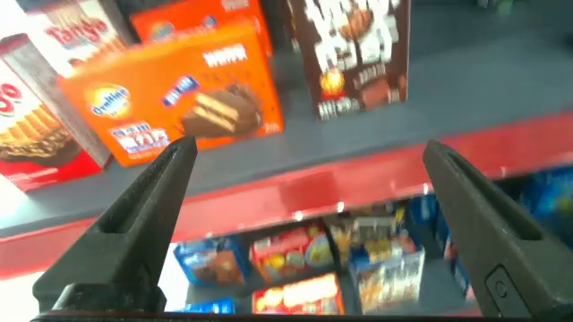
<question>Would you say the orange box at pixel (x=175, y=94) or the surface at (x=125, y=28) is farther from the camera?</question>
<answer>surface at (x=125, y=28)</answer>
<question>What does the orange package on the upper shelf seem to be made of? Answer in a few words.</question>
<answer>Thin printed cardboard</answer>
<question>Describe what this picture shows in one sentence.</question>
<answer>A blurry view of store shelves with boxed and packaged snacks, including orange and brown boxes on the upper shelf, seen between two dark gripper fingers.</answer>
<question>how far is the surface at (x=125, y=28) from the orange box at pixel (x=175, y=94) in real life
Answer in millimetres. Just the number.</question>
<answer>220</answer>
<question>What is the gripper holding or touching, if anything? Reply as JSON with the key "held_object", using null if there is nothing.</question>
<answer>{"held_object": null}</answer>
